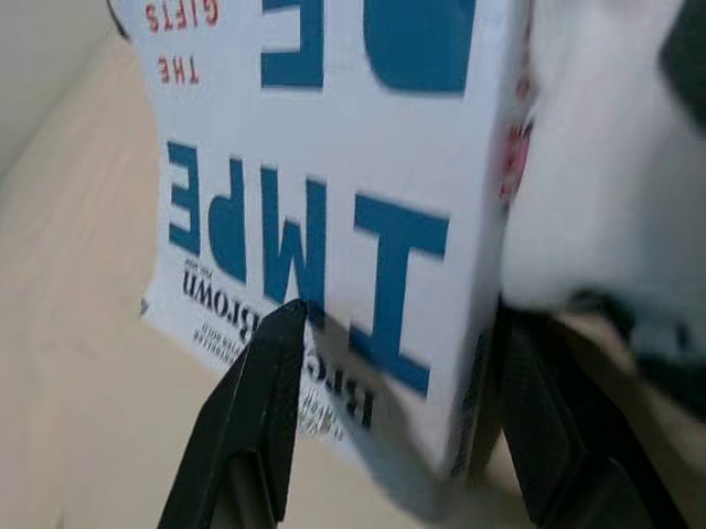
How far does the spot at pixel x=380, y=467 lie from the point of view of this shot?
Approximately 10.4 cm.
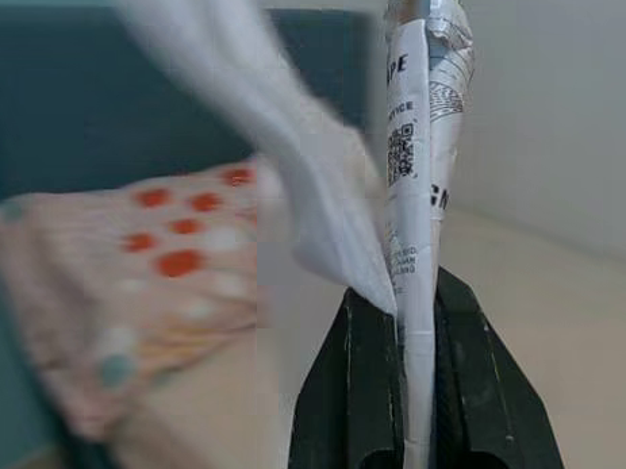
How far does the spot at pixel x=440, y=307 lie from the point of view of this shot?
Approximately 8.2 cm.
